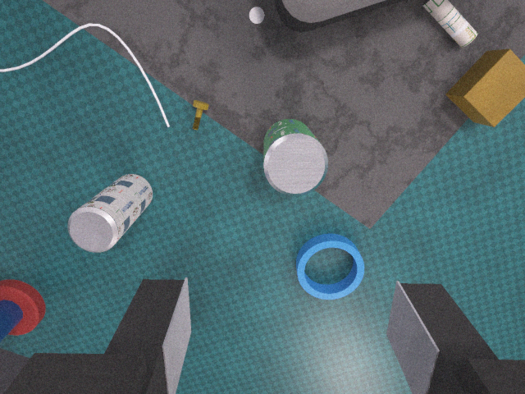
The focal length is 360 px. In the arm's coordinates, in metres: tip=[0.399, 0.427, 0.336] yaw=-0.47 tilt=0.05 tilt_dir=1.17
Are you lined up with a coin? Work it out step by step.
Coin: at (257, 15)
Going straight down, the gripper lands at: (270, 126)
Offset right in the picture ≈ -0.018 m
Offset up in the picture ≈ 0.131 m
Picture right, in the arm's axes = (cos(yaw), sin(yaw)) = (cos(-0.47), sin(-0.47)) = (0.892, -0.453)
Picture up, in the arm's axes = (-sin(yaw), cos(yaw)) = (0.453, 0.892)
Move = offset right × picture right + offset up × picture up = -0.018 × (0.892, -0.453) + 0.131 × (0.453, 0.892) = (0.043, 0.125) m
Goal = tip + move = (0.399, 0.427) + (0.043, 0.125) = (0.442, 0.552) m
Length of the move = √(0.043² + 0.125²) = 0.132 m
Lined up (within 0.02 m)? 0.132 ≥ 0.02, so no
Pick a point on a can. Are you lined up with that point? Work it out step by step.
Can: at (294, 158)
Going straight down, the gripper lands at: (270, 126)
Offset right in the picture ≈ 0.023 m
Offset up in the picture ≈ -0.014 m
Picture right, in the arm's axes = (cos(yaw), sin(yaw)) = (cos(-0.47), sin(-0.47)) = (0.892, -0.453)
Picture up, in the arm's axes = (-sin(yaw), cos(yaw)) = (0.453, 0.892)
Move = offset right × picture right + offset up × picture up = 0.023 × (0.892, -0.453) + (-0.014) × (0.453, 0.892) = (0.014, -0.023) m
Goal = tip + move = (0.399, 0.427) + (0.014, -0.023) = (0.413, 0.404) m
Length of the move = √(0.014² + (-0.023)²) = 0.027 m
Lined up (within 0.02 m)? 0.027 ≥ 0.02, so no
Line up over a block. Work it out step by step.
Block: at (490, 87)
Going straight down, the gripper lands at: (270, 126)
Offset right in the picture ≈ 0.251 m
Offset up in the picture ≈ 0.055 m
Picture right, in the arm's axes = (cos(yaw), sin(yaw)) = (cos(-0.47), sin(-0.47)) = (0.892, -0.453)
Picture up, in the arm's axes = (-sin(yaw), cos(yaw)) = (0.453, 0.892)
Move = offset right × picture right + offset up × picture up = 0.251 × (0.892, -0.453) + 0.055 × (0.453, 0.892) = (0.249, -0.065) m
Goal = tip + move = (0.399, 0.427) + (0.249, -0.065) = (0.648, 0.362) m
Length of the move = √(0.249² + (-0.065)²) = 0.257 m
Lined up before moving (within 0.02 m)? 0.257 ≥ 0.02, so no
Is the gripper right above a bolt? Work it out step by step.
Bolt: at (198, 112)
Going straight down, the gripper lands at: (270, 126)
Offset right in the picture ≈ -0.090 m
Offset up in the picture ≈ 0.017 m
Picture right, in the arm's axes = (cos(yaw), sin(yaw)) = (cos(-0.47), sin(-0.47)) = (0.892, -0.453)
Picture up, in the arm's axes = (-sin(yaw), cos(yaw)) = (0.453, 0.892)
Move = offset right × picture right + offset up × picture up = -0.090 × (0.892, -0.453) + 0.017 × (0.453, 0.892) = (-0.073, 0.056) m
Goal = tip + move = (0.399, 0.427) + (-0.073, 0.056) = (0.326, 0.483) m
Length of the move = √((-0.073)² + 0.056²) = 0.092 m
Lined up (within 0.02 m)? 0.092 ≥ 0.02, so no
